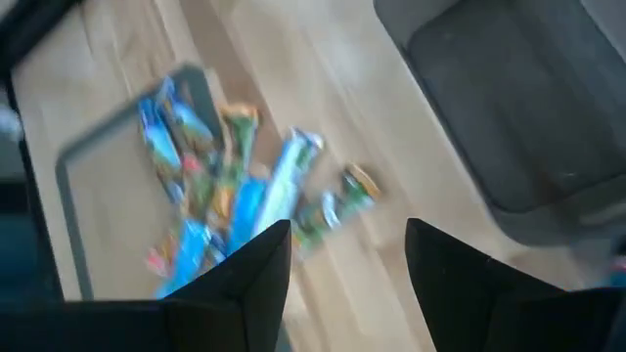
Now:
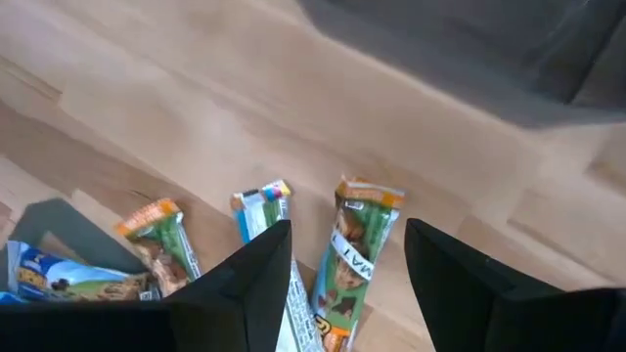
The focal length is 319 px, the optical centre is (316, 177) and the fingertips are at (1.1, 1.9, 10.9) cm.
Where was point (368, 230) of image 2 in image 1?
[348, 199]
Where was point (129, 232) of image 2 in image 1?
[225, 113]
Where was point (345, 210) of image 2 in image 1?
[344, 180]
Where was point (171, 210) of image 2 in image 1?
[253, 116]
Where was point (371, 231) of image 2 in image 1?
[349, 200]
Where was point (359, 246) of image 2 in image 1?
[337, 205]
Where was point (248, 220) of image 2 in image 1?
[288, 148]
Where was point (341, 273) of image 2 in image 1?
[318, 215]
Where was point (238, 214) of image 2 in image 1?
[285, 141]
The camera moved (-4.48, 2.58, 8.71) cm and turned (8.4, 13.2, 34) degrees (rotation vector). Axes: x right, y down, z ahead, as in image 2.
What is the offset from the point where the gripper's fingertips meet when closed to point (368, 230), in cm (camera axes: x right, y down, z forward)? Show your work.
In image 1: (348, 199)
Lens distortion: small
With the camera's turn undone = (348, 199) rotated by (-8.4, -13.2, -34) degrees = (299, 243)
Disparity in x = 299 - 368 = -69 px
Pixels from centre = 299 - 316 = -17 px
Depth = (focal length * move right - pixels from centre * move ahead) / disparity = (319 * (-4.48) - (-17) * 8.71) / (-69) = (-1429.12 - (-148.07)) / (-69) = -1281.05 / (-69) = 18.6 cm
Right of the camera = (x - centre x) * depth / focal length = (368 - 316) * 18.6 / 319 = 3.0 cm
Down from the camera = (y - centre y) * depth / focal length = (230 - 177) * 18.6 / 319 = 3.1 cm
From the fingertips = (right, down, depth) - fingertips = (3.0, 3.1, 18.6) - (1.1, 1.9, 10.9) = (1.9, 1.2, 7.7) cm
Between the fingers? no
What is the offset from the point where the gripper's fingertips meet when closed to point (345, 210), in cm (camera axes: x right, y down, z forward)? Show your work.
In image 1: (344, 180)
Lens distortion: small
With the camera's turn undone = (344, 180) rotated by (-8.4, -13.2, -34) degrees = (285, 230)
Disparity in x = 285 - 345 = -60 px
Pixels from centre = 285 - 316 = -31 px
Depth = (focal length * move right - pixels from centre * move ahead) / disparity = (319 * (-4.48) - (-31) * 8.71) / (-60) = (-1429.12 - (-270.01)) / (-60) = -1159.11 / (-60) = 19.3 cm
Right of the camera = (x - centre x) * depth / focal length = (345 - 316) * 19.3 / 319 = 1.8 cm
Down from the camera = (y - centre y) * depth / focal length = (210 - 177) * 19.3 / 319 = 2.0 cm
From the fingertips = (right, down, depth) - fingertips = (1.8, 2.0, 19.3) - (1.1, 1.9, 10.9) = (0.7, 0.1, 8.4) cm
Between the fingers? no
